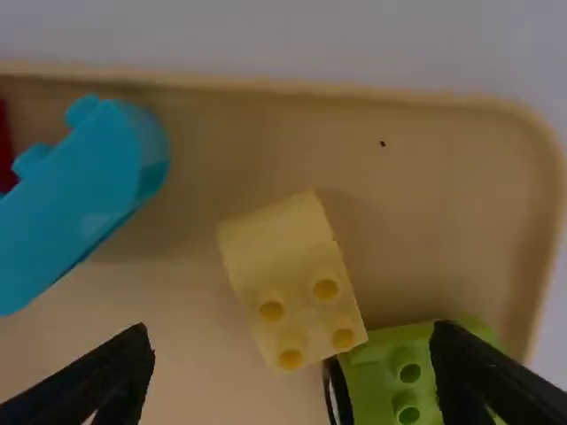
Scanning upward from the bottom edge of the image, which of the green wheeled block located at column 403, row 376 or the blue curved block located at column 81, row 196 do you hit last?
=> the blue curved block
If the lens is focused on the blue curved block located at column 81, row 196, should I tell the photographer to turn the focus farther or nearer to sharpen the green wheeled block located at column 403, row 376?
=> farther
In pixel coordinates, is x of the green wheeled block located at column 403, row 376 minus x of the pale yellow curved block located at column 297, row 283 positive or negative?
=> positive
If the camera image were flipped horizontally, on which side of the blue curved block located at column 81, row 196 would the green wheeled block located at column 403, row 376 appear, right or left?
=> left
Swiping the blue curved block located at column 81, row 196 away from the gripper: left or right, from the camera's view?
=> left
Would the green wheeled block located at column 403, row 376 take up more of the picture if it were relocated to the blue curved block located at column 81, row 196's position?
=> yes
